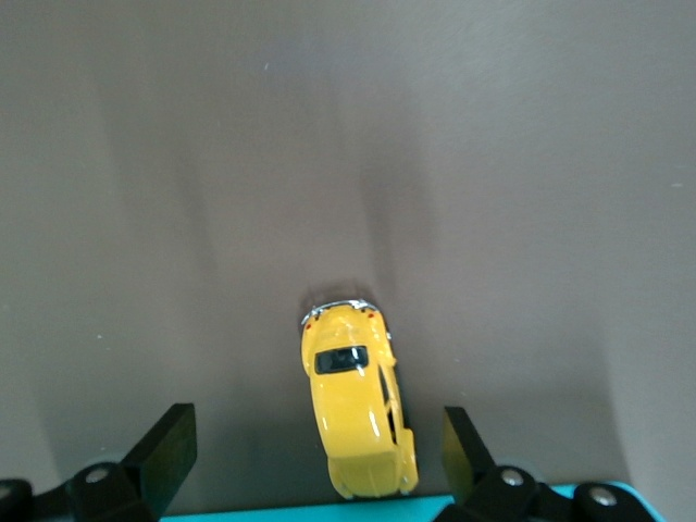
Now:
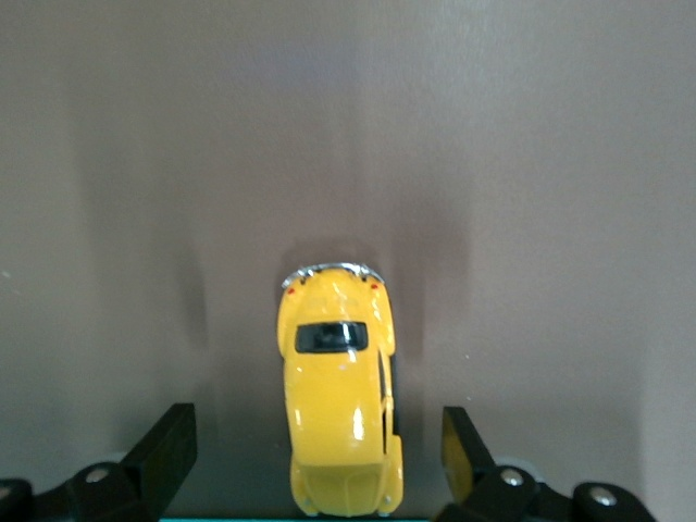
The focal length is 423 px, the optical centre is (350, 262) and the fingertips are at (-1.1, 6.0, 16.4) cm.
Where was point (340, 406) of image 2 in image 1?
[353, 410]
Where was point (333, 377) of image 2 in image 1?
[346, 390]
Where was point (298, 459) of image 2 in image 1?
[329, 454]
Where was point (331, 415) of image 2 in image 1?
[348, 418]
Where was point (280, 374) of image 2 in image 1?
[309, 389]
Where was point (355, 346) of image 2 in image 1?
[361, 364]
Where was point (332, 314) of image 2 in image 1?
[340, 342]
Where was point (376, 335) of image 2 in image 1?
[376, 353]
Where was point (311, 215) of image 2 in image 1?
[317, 265]
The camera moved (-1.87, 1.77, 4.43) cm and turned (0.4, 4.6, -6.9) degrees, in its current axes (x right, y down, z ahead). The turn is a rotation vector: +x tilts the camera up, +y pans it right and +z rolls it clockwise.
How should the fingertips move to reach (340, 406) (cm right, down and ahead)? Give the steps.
Same point in image 1: (353, 410)
Lens distortion: small
Without the rotation = (353, 410) rotated by (-0.4, -4.6, 6.9) degrees = (301, 411)
Shift in x = 301 - 340 = -39 px
Pixels from centre = 301 - 350 = -49 px
Depth = (focal length · move right - pixels from centre · move ahead) / shift = (423 · (-1.87) - (-49) · 4.43) / (-39) = (-791.01 - (-217.07)) / (-39) = -573.94 / (-39) = 14.7 cm
Right of the camera = (x - centre x) · depth / focal length = (340 - 350) · 14.7 / 423 = -0.3 cm
Down from the camera = (y - centre y) · depth / focal length = (406 - 262) · 14.7 / 423 = 5.0 cm
From the fingertips = (right, down, depth) - fingertips = (-0.3, 5.0, 14.7) - (-1.1, 6.0, 16.4) = (0.8, -1.0, -1.7) cm
Between the fingers? maybe
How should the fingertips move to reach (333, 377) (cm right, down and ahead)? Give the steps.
Same point in image 1: (346, 390)
Lens distortion: small
Without the rotation = (346, 390) rotated by (-0.4, -4.6, 6.9) degrees = (296, 390)
Shift in x = 296 - 333 = -37 px
Pixels from centre = 296 - 350 = -54 px
Depth = (focal length · move right - pixels from centre · move ahead) / shift = (423 · (-1.87) - (-54) · 4.43) / (-37) = (-791.01 - (-239.22)) / (-37) = -551.79 / (-37) = 14.9 cm
Right of the camera = (x - centre x) · depth / focal length = (333 - 350) · 14.9 / 423 = -0.6 cm
Down from the camera = (y - centre y) · depth / focal length = (377 - 262) · 14.9 / 423 = 4.1 cm
From the fingertips = (right, down, depth) - fingertips = (-0.6, 4.1, 14.9) - (-1.1, 6.0, 16.4) = (0.5, -1.9, -1.5) cm
Between the fingers? no
